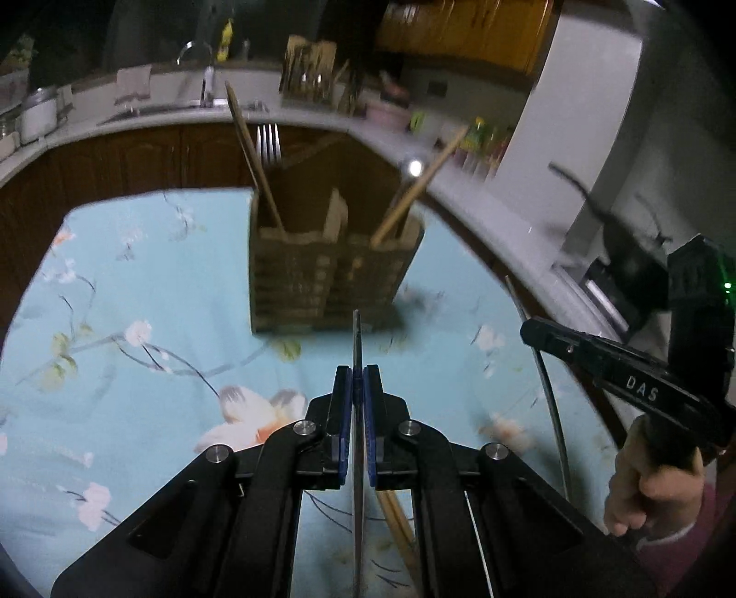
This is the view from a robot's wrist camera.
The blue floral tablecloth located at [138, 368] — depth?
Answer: 8.0 in
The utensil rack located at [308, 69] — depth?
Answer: 42.8 in
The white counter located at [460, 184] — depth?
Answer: 30.3 in
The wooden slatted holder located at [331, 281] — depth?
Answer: 10.0 in
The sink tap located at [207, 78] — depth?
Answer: 37.7 in
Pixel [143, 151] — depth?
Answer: 31.3 in
